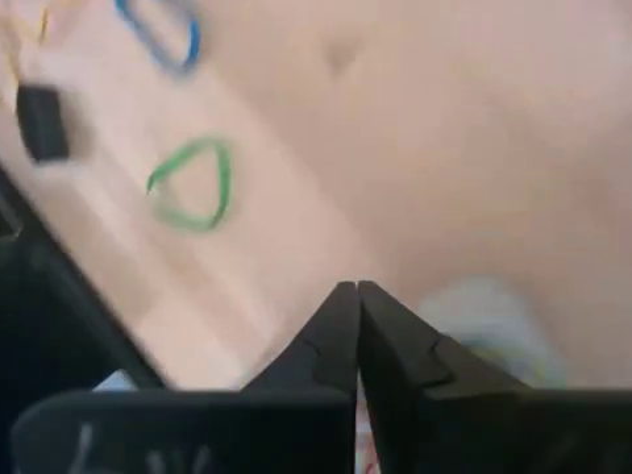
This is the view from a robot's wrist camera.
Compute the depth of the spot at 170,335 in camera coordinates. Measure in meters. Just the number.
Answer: 0.296
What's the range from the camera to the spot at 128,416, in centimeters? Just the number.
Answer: 3.3
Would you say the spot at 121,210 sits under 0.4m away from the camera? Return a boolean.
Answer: True
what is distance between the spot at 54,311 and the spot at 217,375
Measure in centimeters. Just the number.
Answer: 15.1
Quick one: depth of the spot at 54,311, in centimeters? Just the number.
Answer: 33.2
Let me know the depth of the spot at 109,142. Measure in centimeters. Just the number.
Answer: 27.8
